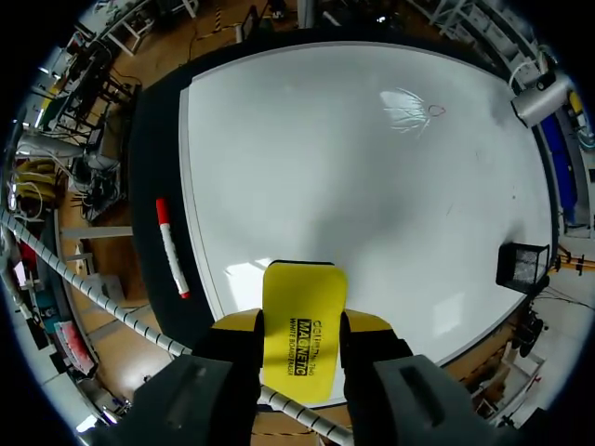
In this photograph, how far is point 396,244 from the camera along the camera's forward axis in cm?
21.8

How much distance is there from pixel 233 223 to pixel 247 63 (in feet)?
0.840

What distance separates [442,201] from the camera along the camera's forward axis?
0.704ft

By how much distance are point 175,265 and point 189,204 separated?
3.32 inches

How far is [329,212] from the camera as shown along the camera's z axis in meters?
0.220

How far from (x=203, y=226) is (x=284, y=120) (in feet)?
0.552

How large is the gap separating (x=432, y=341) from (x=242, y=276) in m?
0.301

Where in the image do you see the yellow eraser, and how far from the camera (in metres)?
(302,339), 0.098 metres

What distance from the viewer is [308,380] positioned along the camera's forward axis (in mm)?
94

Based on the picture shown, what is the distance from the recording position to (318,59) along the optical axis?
21.7 cm

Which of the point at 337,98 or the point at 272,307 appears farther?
the point at 337,98

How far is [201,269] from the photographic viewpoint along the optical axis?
0.742ft

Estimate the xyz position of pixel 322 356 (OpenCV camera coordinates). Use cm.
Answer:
(1.2, 7.5, 9.6)

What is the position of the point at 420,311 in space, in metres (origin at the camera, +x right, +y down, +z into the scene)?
(0.164, 0.117, 0.217)

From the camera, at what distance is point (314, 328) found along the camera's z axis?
99mm

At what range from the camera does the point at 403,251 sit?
0.217 metres

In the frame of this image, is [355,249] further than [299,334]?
Yes

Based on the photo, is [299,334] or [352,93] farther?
[352,93]
